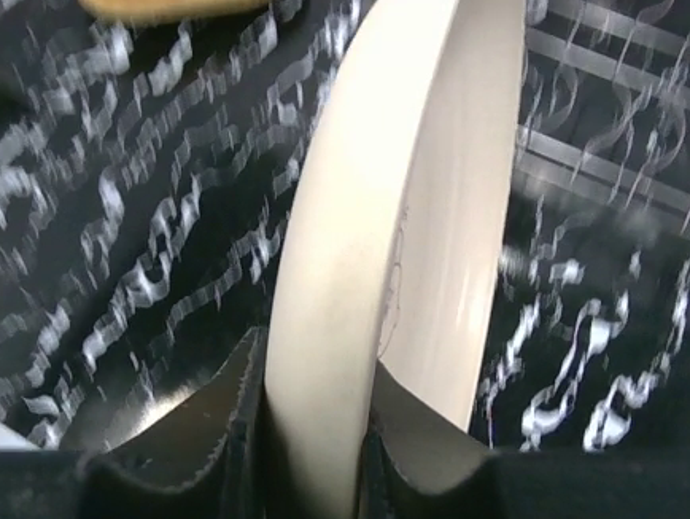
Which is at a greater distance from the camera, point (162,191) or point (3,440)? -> point (162,191)
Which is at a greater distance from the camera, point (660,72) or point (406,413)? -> point (660,72)
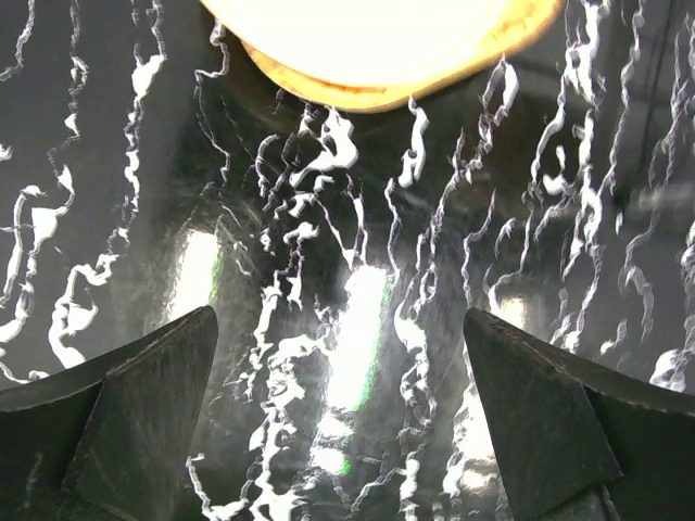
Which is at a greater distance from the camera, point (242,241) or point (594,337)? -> point (594,337)
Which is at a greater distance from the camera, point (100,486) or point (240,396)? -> point (240,396)
